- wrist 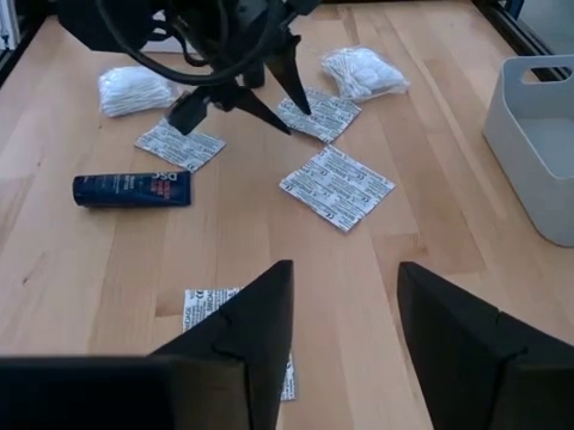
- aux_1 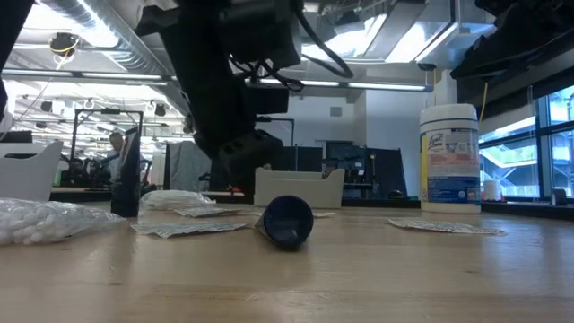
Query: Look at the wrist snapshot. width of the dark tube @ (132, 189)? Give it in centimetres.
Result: 3.3 centimetres
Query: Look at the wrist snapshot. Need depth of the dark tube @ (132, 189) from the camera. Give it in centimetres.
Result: 36.5 centimetres
